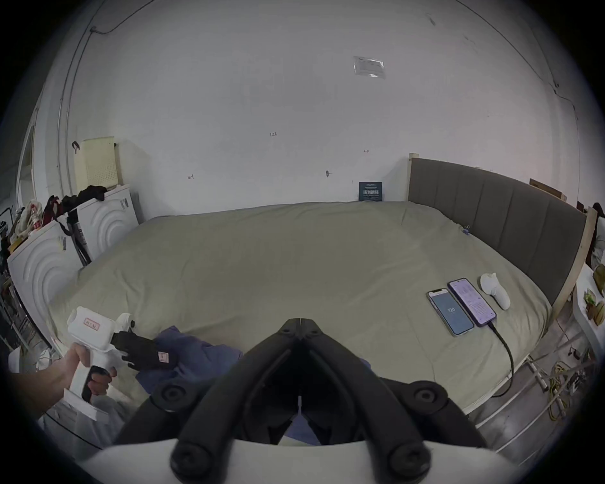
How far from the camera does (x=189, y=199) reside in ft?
3.90

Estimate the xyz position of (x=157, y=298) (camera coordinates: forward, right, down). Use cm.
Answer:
(38.9, -40.6, 15.9)

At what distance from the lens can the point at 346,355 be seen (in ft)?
0.22

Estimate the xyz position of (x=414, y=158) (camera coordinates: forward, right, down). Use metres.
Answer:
(0.991, 0.747, -0.555)

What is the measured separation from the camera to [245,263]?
548mm

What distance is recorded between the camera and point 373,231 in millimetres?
692

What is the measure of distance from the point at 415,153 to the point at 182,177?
1722 millimetres

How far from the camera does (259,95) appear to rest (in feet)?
2.97

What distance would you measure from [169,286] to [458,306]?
779mm

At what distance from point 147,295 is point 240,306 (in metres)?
0.32

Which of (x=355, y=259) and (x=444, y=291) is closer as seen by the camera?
(x=444, y=291)

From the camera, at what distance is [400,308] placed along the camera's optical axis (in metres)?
0.35

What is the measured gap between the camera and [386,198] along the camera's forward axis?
1222 mm

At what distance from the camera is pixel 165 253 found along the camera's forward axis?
61.9 centimetres

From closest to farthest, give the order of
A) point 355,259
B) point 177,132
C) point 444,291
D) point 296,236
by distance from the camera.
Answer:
point 444,291, point 355,259, point 296,236, point 177,132

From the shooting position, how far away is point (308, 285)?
45.1 centimetres

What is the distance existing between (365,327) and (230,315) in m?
0.29

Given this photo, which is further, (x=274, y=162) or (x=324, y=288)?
(x=274, y=162)

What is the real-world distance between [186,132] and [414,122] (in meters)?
1.63

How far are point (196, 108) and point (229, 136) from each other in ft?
1.17

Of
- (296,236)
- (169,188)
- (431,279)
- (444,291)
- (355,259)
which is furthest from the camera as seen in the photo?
(169,188)

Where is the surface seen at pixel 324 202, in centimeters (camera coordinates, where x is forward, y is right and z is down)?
(114.9, 14.4, -25.1)

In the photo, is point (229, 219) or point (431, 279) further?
point (229, 219)
